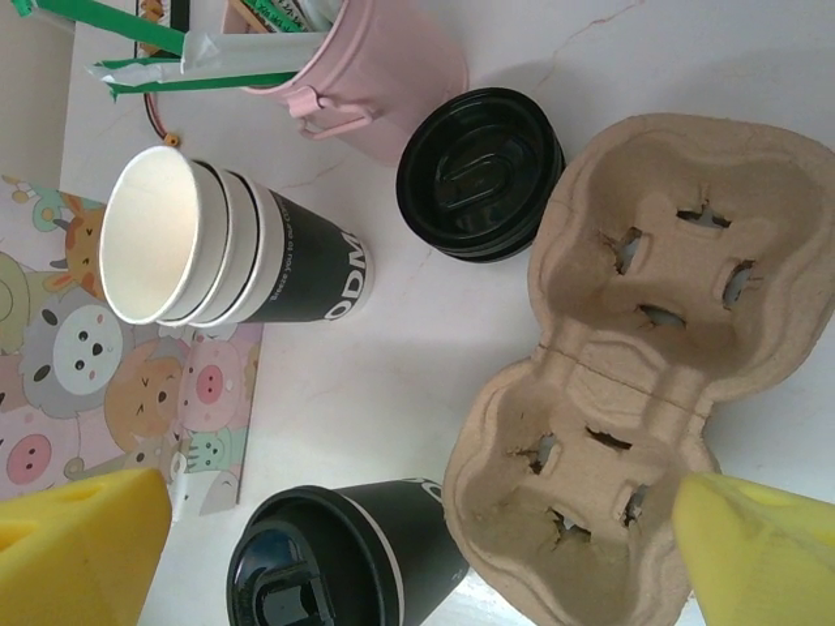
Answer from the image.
jaws right of the brown pulp cup carrier?
(a) No (b) Yes
a
With respect to the black lid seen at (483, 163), does the brown pulp cup carrier appear down or up in the frame?
(a) up (b) down
b
From the camera's view, does the gripper sit left or right of the black lid?
(a) right (b) left
b
